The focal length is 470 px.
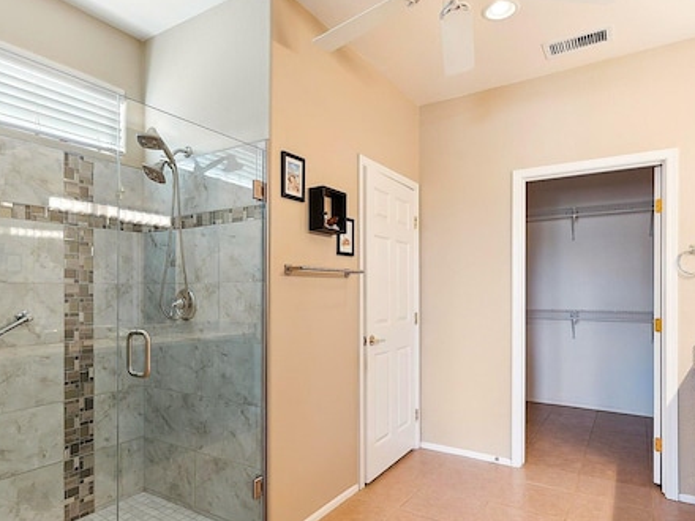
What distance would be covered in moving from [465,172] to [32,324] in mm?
3023

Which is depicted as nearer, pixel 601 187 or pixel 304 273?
pixel 304 273

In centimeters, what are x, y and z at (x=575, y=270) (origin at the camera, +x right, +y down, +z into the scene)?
(241, 12, 509)

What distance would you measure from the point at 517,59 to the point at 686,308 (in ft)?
6.22

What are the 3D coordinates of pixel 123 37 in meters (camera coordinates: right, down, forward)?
(-1.37, -1.36, 2.97)

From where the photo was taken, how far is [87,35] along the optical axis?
2.77 metres

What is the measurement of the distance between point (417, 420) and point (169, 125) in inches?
110

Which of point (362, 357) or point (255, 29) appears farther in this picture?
point (362, 357)

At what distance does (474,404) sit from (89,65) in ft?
11.1

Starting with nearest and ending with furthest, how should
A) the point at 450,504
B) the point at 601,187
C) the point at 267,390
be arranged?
the point at 267,390 → the point at 450,504 → the point at 601,187

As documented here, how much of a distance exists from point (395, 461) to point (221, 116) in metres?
2.63

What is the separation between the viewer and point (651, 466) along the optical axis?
334 centimetres

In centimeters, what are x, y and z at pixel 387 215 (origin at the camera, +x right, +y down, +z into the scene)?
(29, -31, 344)

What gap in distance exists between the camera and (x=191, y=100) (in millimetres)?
2766

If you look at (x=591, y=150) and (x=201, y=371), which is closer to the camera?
(x=201, y=371)

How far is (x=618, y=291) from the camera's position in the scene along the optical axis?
16.0ft

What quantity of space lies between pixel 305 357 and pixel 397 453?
1375 mm

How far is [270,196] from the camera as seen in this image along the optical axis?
2419 mm

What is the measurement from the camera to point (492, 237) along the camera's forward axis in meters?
3.55

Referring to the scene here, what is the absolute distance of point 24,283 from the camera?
237 cm

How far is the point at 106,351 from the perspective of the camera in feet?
8.23

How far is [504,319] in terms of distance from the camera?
347cm

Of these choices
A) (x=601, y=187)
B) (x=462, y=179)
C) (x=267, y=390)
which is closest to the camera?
(x=267, y=390)
